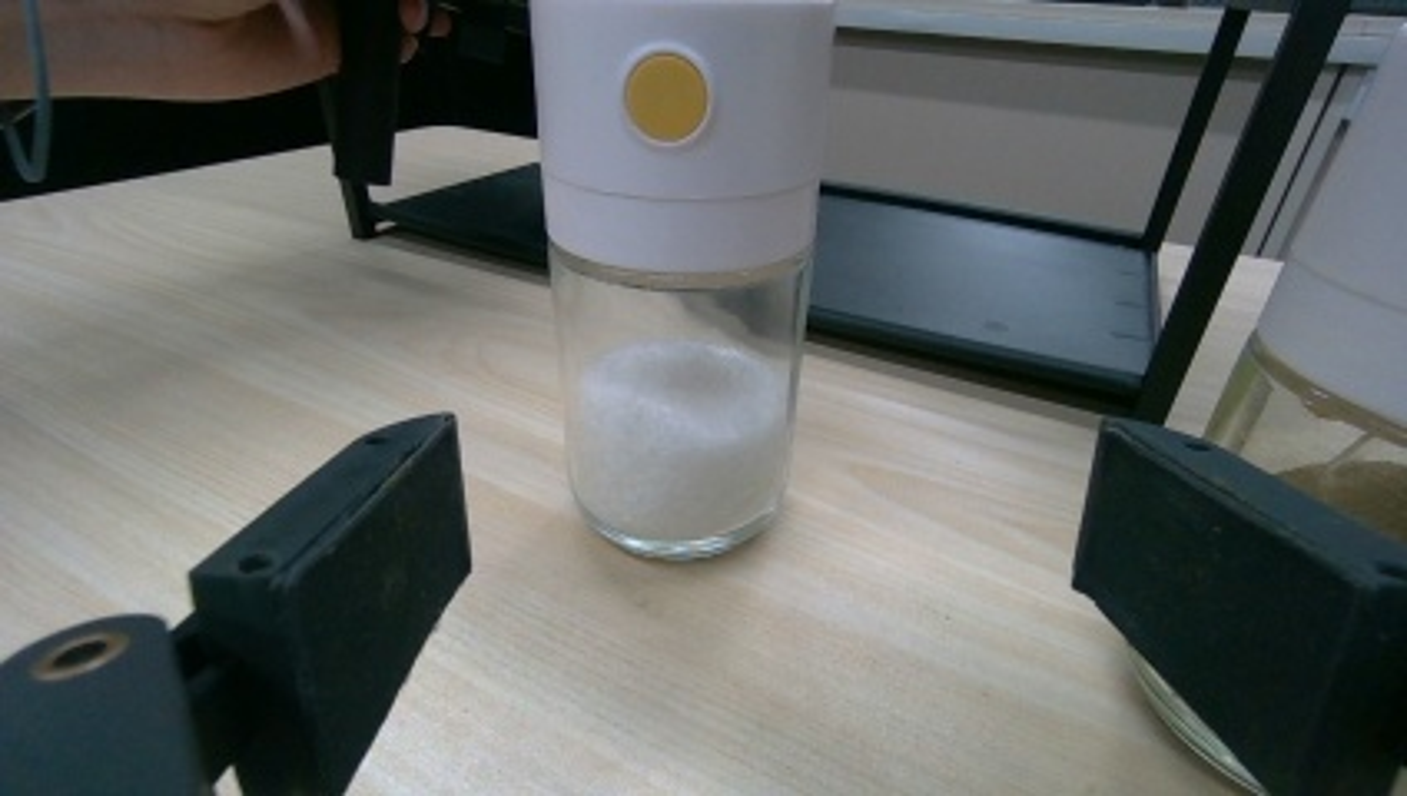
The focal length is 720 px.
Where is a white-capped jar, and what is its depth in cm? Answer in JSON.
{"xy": [681, 81], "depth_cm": 12.1}
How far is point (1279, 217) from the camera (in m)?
1.323
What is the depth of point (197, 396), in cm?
24.8
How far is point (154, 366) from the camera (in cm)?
26.5
